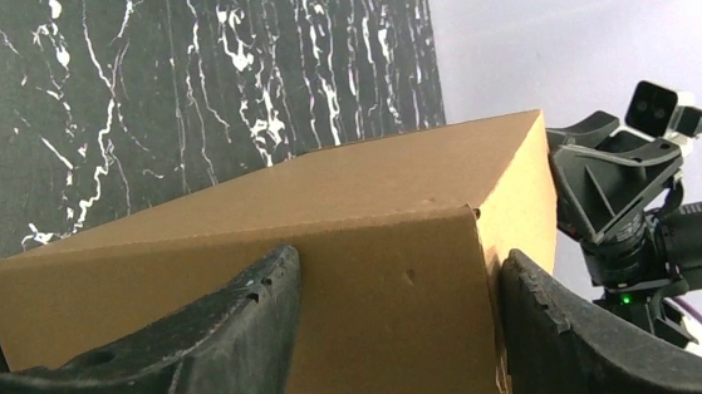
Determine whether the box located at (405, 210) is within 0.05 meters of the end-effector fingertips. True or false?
True
